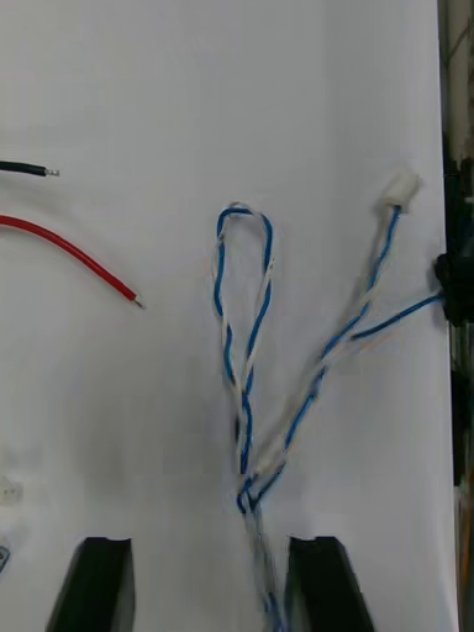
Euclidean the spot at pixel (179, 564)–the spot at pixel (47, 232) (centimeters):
8.7
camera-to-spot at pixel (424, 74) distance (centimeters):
10.2
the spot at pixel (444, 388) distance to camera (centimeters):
11.3
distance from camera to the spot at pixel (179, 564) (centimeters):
12.2
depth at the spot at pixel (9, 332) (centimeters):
11.3
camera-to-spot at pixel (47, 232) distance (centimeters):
10.5
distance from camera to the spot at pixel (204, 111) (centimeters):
10.4
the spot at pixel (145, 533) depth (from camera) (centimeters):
12.0
